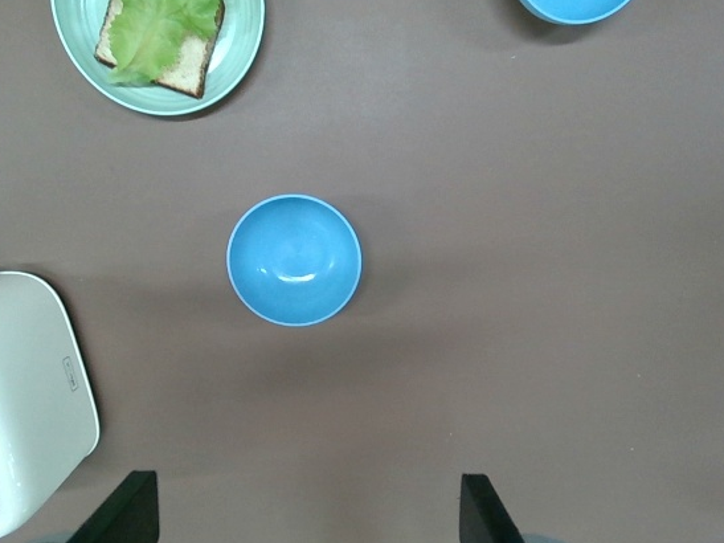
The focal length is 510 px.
Q: In the real world, how wide is the blue bowl at (294, 250) (centimeters)?
A: 13.5
Q: Could you estimate how far the blue bowl at (294, 250) is from the camera (centimeters)?
A: 54.9
